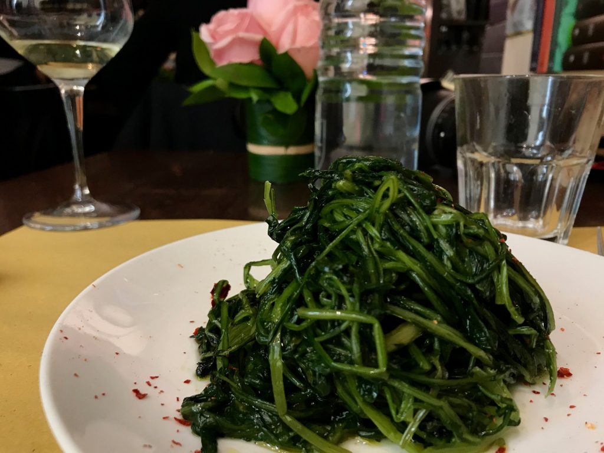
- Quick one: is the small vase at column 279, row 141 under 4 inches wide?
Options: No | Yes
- Yes
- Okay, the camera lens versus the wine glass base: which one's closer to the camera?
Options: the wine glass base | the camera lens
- the wine glass base
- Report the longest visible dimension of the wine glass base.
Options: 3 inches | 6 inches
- 3 inches
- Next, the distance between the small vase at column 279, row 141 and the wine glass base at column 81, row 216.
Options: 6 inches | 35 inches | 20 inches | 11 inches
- 6 inches
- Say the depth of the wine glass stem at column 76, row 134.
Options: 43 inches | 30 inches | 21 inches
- 21 inches
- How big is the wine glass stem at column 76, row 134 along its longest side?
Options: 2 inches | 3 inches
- 3 inches
